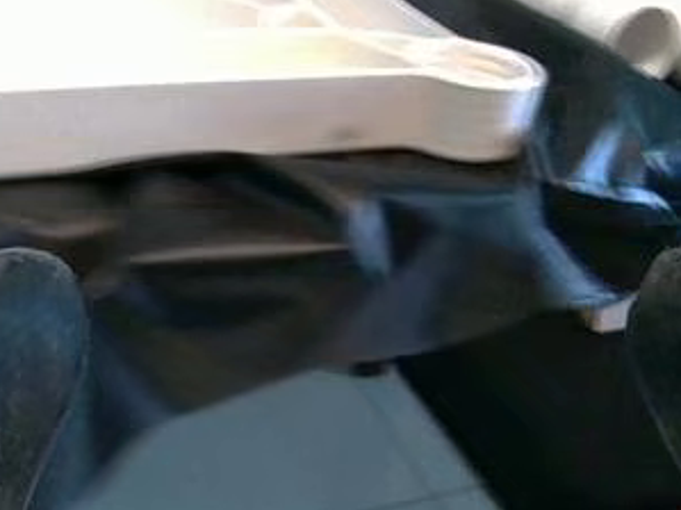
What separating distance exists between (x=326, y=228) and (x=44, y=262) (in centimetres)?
19.7

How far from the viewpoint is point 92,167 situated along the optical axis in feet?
1.00

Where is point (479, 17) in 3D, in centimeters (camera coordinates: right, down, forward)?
(7.4, -12.8, 49.4)

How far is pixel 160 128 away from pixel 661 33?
0.29 metres

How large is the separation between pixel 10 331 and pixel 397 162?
26.8 centimetres

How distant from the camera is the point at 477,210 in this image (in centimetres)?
32.4

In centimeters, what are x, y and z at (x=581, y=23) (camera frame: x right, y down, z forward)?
(12.4, -12.0, 48.0)

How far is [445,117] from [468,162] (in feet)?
0.06

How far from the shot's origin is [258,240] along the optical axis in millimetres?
281

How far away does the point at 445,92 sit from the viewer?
34.8cm

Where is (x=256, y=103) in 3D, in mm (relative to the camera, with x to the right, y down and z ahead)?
(-30, -54, 322)

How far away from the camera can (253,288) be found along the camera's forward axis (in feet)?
0.94

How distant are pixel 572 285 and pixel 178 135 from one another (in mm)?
166

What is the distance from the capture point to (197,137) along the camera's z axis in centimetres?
31.9

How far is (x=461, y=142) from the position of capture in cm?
35.3

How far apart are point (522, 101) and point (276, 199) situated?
0.370 ft

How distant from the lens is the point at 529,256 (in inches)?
13.65

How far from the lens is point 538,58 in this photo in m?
0.44
